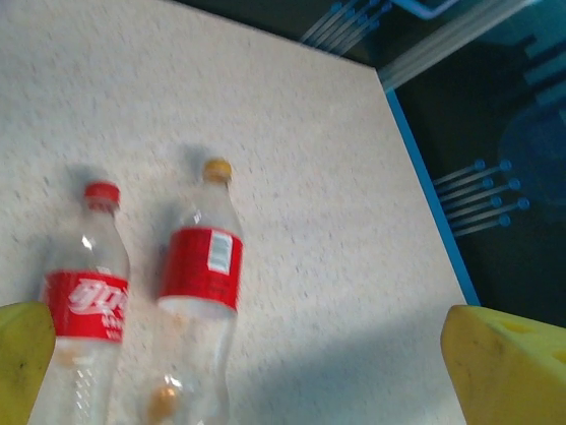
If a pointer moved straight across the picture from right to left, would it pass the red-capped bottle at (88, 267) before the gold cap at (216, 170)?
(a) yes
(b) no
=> b
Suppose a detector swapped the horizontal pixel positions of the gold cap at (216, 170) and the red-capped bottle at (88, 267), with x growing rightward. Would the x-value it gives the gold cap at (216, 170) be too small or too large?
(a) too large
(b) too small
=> b
